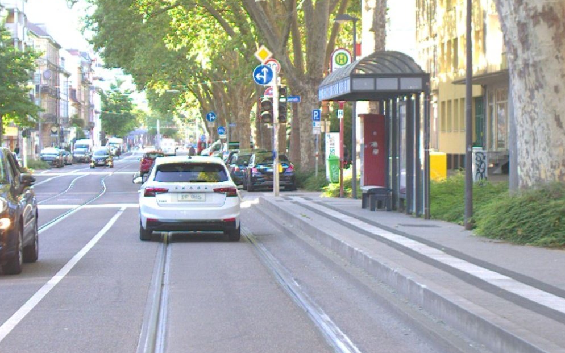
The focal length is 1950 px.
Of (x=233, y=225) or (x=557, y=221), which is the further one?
(x=233, y=225)

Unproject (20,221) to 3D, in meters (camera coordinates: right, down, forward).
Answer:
(-3.19, 0.54, 23.59)

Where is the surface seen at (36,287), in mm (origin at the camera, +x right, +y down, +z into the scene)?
(-2654, 1196, 20922)

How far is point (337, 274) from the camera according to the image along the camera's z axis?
76.4 ft

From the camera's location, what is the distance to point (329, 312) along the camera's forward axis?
18.4 meters

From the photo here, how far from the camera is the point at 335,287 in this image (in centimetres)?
2128

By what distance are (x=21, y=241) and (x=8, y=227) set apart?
0.24 m

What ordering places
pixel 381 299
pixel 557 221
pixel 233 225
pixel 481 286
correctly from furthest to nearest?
pixel 233 225 → pixel 557 221 → pixel 381 299 → pixel 481 286

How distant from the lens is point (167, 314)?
1823 cm

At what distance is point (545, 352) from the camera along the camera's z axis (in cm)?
1175

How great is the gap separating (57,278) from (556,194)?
6.76 meters

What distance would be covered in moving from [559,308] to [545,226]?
10.0 meters

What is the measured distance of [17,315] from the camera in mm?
17592

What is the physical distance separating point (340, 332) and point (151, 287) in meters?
5.01

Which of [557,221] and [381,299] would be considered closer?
[381,299]

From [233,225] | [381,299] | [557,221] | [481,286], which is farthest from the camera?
[233,225]

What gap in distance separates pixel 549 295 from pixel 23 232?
29.4 feet

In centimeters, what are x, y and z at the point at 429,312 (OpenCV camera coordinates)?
(123, 114, 1648)

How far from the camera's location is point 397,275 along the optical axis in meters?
20.4

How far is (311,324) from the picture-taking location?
56.1 ft

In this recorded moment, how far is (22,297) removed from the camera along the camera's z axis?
1983 cm

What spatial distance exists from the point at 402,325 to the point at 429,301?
1126 millimetres
